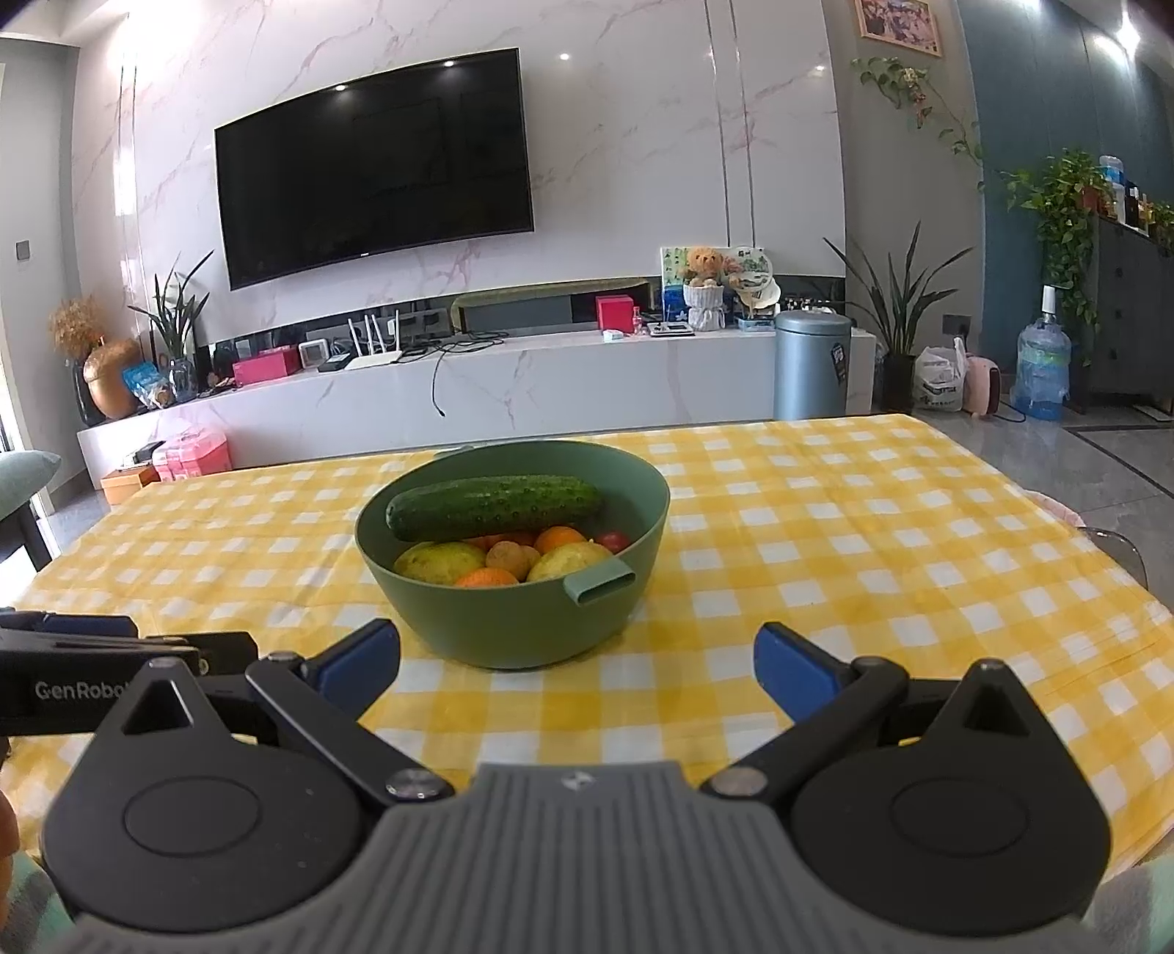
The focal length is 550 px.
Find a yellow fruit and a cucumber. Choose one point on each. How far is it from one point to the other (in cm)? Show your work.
Yellow fruit: pixel (442, 564), depth ≈ 31.9 cm
Cucumber: pixel (467, 508), depth ≈ 32.8 cm
Difference across the image ≈ 3.6 cm
Depth difference = 32.8 − 31.9 = 0.9 cm
Total distance = √(difference across the image² + depth difference²) = √(3.6² + 0.9²) = 3.7 cm
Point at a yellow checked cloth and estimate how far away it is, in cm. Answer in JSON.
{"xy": [870, 534], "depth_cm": 40.9}
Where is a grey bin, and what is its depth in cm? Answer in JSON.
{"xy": [813, 343], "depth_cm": 150.9}
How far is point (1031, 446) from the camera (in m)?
1.531
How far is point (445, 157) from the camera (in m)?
1.593
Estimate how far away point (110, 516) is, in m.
0.576
